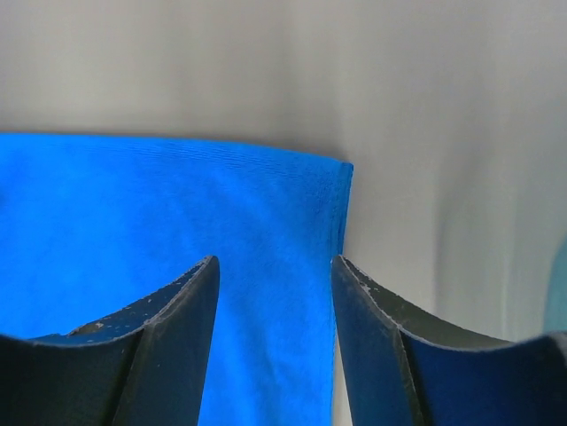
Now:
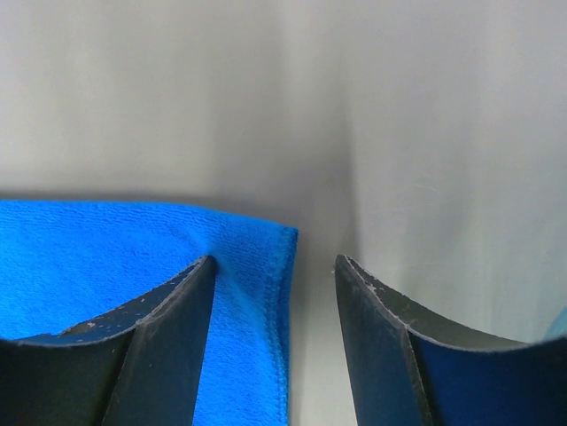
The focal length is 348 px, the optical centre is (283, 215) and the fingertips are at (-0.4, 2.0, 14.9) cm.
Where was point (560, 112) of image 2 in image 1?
out of view
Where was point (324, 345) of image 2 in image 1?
[377, 252]
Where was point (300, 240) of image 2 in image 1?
[355, 174]
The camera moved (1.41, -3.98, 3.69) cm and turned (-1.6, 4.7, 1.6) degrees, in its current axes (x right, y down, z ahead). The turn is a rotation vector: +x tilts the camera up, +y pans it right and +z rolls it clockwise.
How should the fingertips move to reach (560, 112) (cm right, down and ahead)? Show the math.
Same point in image 1: out of view, so can't triangulate
Estimated depth ≈ 13.5 cm
Right of the camera ≈ 10.9 cm
Down from the camera ≈ -4.1 cm
Offset = (right, down, depth) − fingertips = (10.9, -4.1, 13.5) − (-0.4, 2.0, 14.9) = (11.3, -6.1, -1.4) cm
Between the fingers? no
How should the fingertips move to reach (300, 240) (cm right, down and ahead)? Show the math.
Same point in image 1: (355, 174)
Lens distortion: small
Corrected for the turn = (355, 174) rotated by (1.6, -4.7, -1.6) degrees = (325, 163)
Parallax in y = 163 − 240 = -77 px
Pixels from centre = 163 − 215 = -52 px
Depth = (focal length × move down − pixels from centre × move ahead) / parallax = (348 × (-3.98) − (-52) × 3.69) / (-77) = (-1385.04 − (-191.88)) / (-77) = -1193.16 / (-77) = 15.5 cm
Right of the camera = (x − centre x) × depth / focal length = (300 − 283) × 15.5 / 348 = 0.8 cm
Down from the camera = (y − centre y) × depth / focal length = (240 − 215) × 15.5 / 348 = 1.1 cm
Offset = (right, down, depth) − fingertips = (0.8, 1.1, 15.5) − (-0.4, 2.0, 14.9) = (1.2, -0.9, 0.6) cm
Between the fingers? maybe
